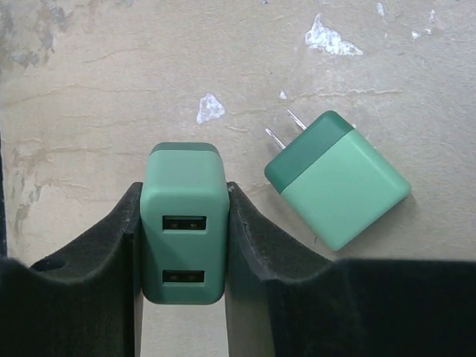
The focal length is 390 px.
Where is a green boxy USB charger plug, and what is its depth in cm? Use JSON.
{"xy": [331, 174], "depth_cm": 15.7}
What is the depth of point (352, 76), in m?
0.18
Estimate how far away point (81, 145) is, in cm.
26.3
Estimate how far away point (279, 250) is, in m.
0.08
